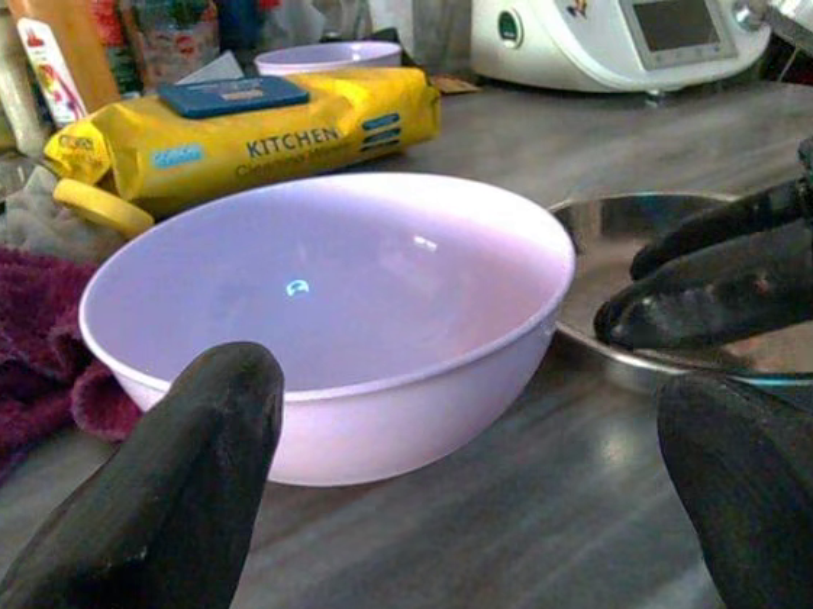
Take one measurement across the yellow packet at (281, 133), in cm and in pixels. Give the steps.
Actual size ≈ 25.4 cm
Edges: (59, 174), (438, 105)
Apparent size = √((438 − 59)² + (174 − 105)²) = 385 px
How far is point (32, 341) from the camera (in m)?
0.210
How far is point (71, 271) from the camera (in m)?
0.240
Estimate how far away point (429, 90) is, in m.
0.421
